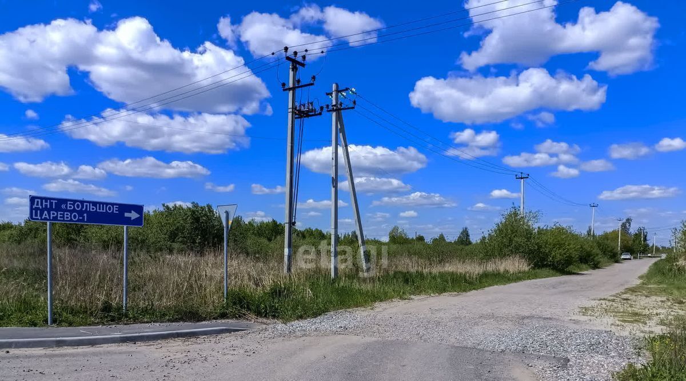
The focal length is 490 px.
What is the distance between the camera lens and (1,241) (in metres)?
30.4

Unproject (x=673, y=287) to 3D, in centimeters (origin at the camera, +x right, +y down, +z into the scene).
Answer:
(1630, 480, 2434)

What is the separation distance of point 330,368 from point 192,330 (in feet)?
12.2

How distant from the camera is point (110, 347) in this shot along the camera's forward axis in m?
8.18

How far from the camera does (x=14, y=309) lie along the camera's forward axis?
32.7ft

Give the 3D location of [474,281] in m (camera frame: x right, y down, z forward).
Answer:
(6.36, 4.43, 23.89)

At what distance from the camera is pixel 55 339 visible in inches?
317

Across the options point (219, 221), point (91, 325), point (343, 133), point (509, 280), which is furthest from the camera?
point (219, 221)

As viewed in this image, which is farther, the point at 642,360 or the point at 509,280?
the point at 509,280

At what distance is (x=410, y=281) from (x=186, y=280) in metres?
10.5

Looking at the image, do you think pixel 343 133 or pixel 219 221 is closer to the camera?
pixel 343 133

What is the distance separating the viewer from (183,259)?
47.5ft

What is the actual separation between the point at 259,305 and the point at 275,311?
411 millimetres

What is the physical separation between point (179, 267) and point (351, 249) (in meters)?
16.5

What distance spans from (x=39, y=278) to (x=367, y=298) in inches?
379

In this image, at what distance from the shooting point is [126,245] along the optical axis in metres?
10.8

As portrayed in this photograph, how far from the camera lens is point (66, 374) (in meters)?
6.46

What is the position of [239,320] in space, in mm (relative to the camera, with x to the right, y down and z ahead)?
(-2380, 3007, 11375)

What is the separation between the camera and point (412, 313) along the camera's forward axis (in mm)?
13195

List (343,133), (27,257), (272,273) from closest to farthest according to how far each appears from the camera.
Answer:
(272,273)
(27,257)
(343,133)

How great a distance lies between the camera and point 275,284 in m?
14.0

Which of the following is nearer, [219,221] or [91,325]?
[91,325]

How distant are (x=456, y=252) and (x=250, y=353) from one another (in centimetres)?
3509
